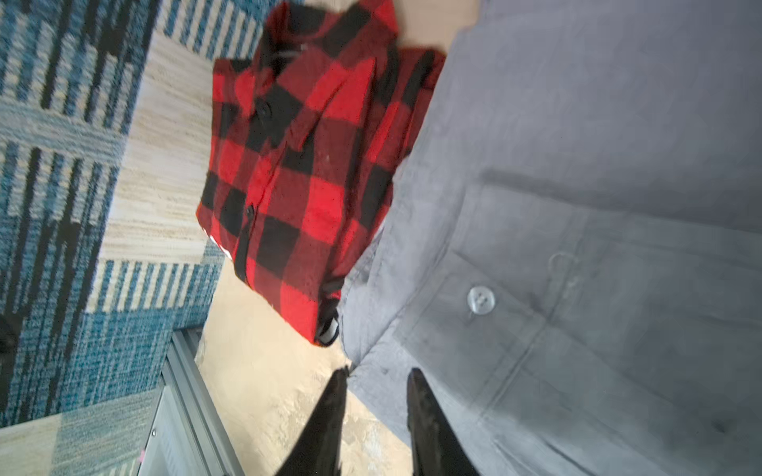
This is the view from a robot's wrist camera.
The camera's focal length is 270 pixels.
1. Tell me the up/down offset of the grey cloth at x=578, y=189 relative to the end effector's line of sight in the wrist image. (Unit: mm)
up 51
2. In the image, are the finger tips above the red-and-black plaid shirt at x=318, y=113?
no
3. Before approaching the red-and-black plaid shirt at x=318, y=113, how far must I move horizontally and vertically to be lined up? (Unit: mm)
left 36; up 75
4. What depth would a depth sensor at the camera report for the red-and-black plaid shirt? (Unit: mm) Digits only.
180
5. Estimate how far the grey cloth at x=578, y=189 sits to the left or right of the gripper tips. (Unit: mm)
right 92
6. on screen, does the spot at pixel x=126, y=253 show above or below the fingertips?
above
